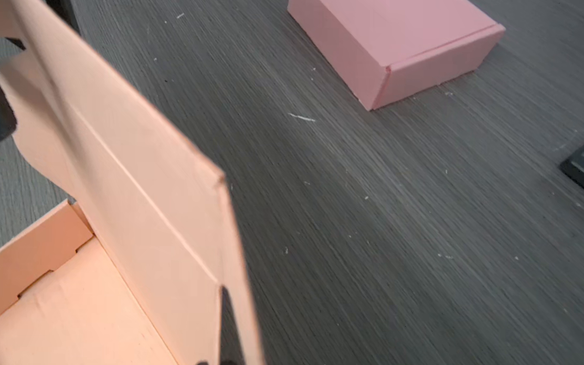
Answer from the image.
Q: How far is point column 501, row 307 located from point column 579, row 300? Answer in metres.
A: 0.044 m
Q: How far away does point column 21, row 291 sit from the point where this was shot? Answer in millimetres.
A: Point column 21, row 291 sits about 203 mm away.
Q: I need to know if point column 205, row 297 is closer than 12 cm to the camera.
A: yes
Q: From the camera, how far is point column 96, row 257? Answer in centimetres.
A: Estimated at 22.4 cm.
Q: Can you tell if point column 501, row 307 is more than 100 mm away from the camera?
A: yes
